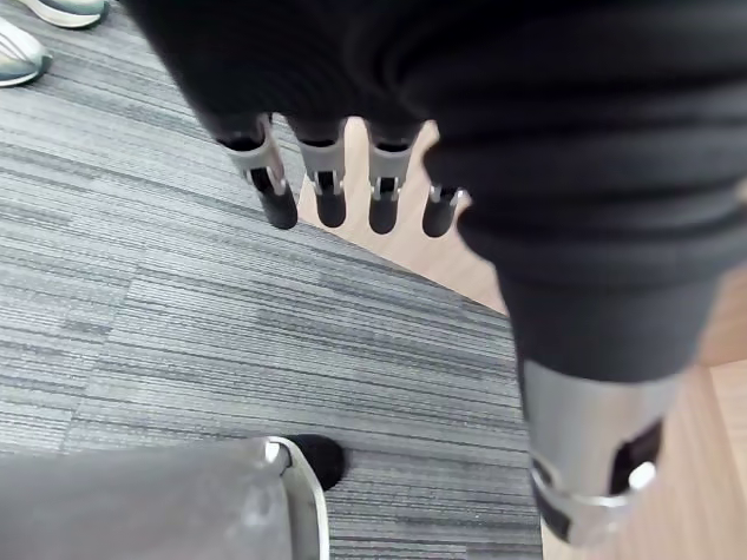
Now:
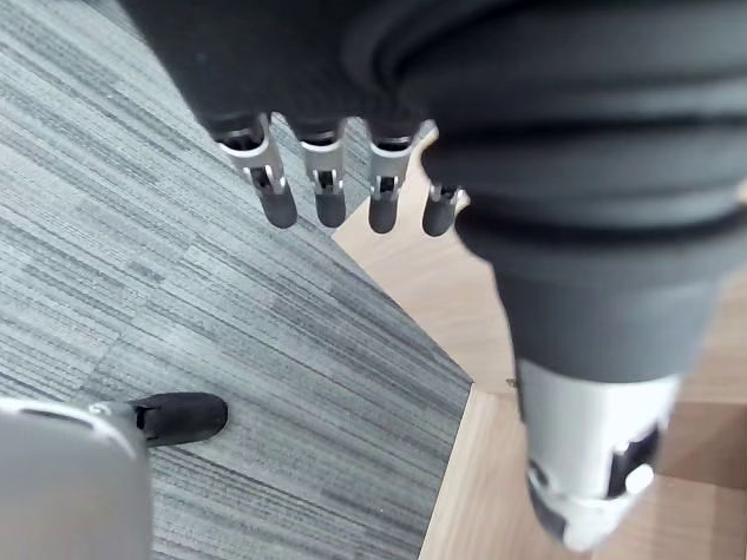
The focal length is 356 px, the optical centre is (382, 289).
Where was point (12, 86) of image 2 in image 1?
out of view
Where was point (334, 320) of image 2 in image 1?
[337, 312]
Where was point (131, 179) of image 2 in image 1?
[38, 229]
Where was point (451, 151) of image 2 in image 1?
on the gripper
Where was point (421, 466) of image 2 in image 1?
[503, 446]
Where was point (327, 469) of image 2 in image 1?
[392, 490]
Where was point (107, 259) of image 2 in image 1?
[34, 328]
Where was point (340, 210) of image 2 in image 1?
on the gripper
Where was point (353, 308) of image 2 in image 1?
[353, 291]
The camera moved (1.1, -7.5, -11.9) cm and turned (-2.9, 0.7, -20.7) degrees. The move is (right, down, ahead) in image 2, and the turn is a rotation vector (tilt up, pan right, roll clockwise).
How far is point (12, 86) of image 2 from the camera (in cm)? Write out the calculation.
In image 1: out of view, so can't triangulate
Depth by eye ≈ 49.7 cm
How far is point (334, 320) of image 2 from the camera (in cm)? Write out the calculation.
In image 1: (337, 312)
Lens distortion: small
Corrected for the turn = (337, 312) rotated by (2.9, -0.7, 20.7) degrees = (331, 276)
Parallax in y = 276 − 320 = -44 px
Pixels from centre = 276 − 289 = -13 px
Depth = (focal length × move down − pixels from centre × move ahead) / parallax = (356 × (-7.5) − (-13) × (-11.9)) / (-44) = (-2670 − 154.7) / (-44) = -2824.7 / (-44) = 64.2 cm
